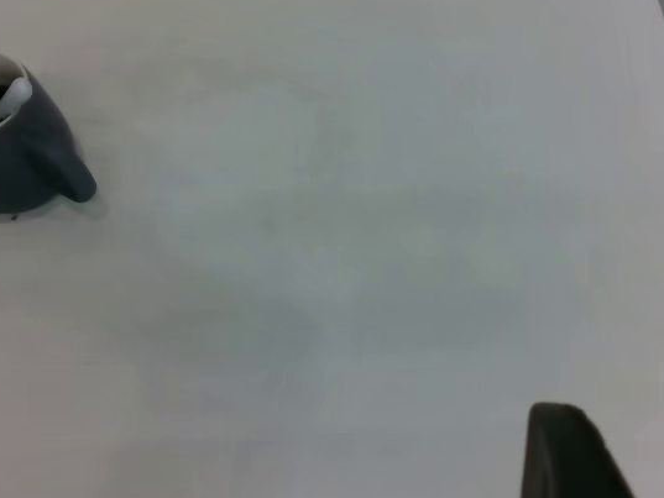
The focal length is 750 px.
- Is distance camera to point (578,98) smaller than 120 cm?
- yep
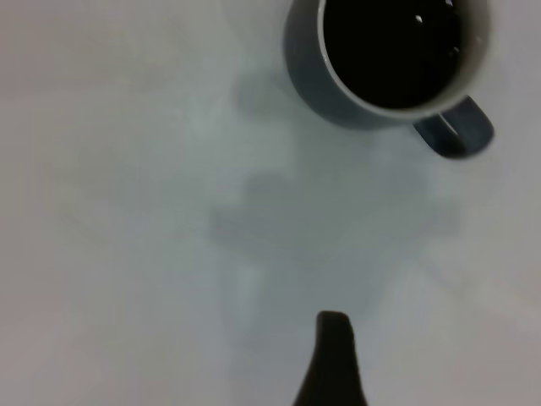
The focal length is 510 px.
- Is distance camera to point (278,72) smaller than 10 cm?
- nope
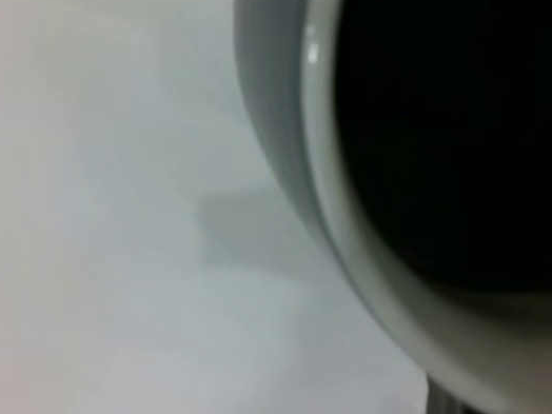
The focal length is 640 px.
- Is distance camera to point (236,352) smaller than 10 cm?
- nope
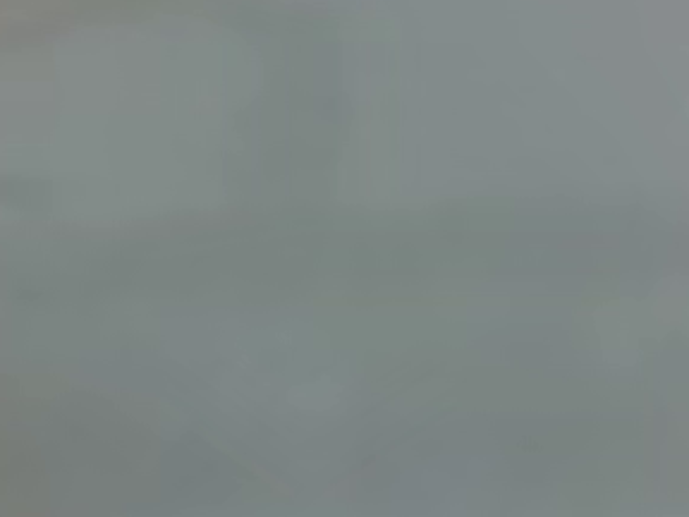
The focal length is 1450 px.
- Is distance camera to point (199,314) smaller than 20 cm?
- nope
